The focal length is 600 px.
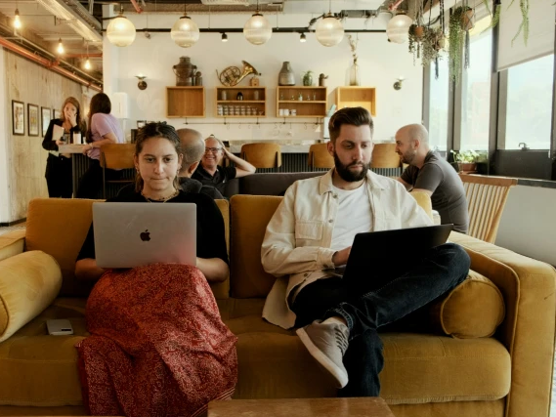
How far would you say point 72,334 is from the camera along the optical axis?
80.3 inches

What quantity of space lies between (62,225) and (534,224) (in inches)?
183

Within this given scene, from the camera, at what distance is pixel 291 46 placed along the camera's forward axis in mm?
9782

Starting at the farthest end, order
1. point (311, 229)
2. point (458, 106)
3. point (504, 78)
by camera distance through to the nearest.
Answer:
point (458, 106), point (504, 78), point (311, 229)

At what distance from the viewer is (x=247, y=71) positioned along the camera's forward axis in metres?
9.67

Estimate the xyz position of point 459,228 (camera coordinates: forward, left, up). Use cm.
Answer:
(364, -109, -12)

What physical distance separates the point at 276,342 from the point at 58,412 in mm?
735

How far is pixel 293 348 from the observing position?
6.38 feet

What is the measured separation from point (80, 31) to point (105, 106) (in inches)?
103

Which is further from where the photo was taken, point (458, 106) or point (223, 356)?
point (458, 106)

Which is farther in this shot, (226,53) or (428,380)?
(226,53)

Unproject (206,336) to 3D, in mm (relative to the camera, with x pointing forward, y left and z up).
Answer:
(1858, 225, -403)

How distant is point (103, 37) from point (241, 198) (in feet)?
26.0

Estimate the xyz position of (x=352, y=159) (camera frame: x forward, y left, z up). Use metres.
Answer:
(2.49, -0.31, 0.20)

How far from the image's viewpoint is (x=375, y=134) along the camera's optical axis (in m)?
9.82

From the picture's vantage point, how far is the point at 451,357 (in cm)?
195

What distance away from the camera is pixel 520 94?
6.71 m

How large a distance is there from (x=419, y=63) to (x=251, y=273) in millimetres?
8106

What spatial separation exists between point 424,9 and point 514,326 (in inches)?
275

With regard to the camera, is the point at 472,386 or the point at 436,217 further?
the point at 436,217

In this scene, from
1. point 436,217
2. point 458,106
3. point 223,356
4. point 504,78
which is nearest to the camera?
point 223,356

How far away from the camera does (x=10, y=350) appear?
1.87 metres

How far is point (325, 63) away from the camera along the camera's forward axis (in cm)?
986
